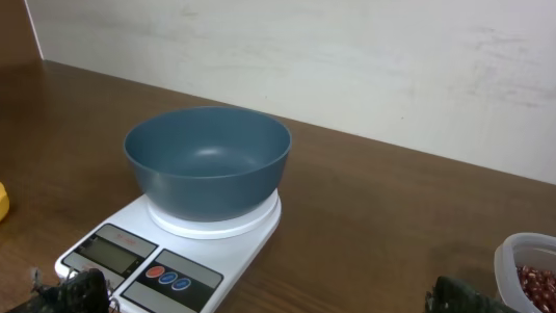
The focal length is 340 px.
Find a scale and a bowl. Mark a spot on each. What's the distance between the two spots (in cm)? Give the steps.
Scale: pixel (173, 261), depth ~ 30.4 cm
Bowl: pixel (207, 152), depth ~ 42.4 cm
Gap across the image ~ 10.4 cm
Depth gap = 42.4 - 30.4 = 12.0 cm
Straight-line distance = sqrt(gap across the image**2 + depth gap**2) = sqrt(10.4**2 + 12.0**2) = 15.9 cm
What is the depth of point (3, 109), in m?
0.626
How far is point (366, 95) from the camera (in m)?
0.596
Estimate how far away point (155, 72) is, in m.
0.789
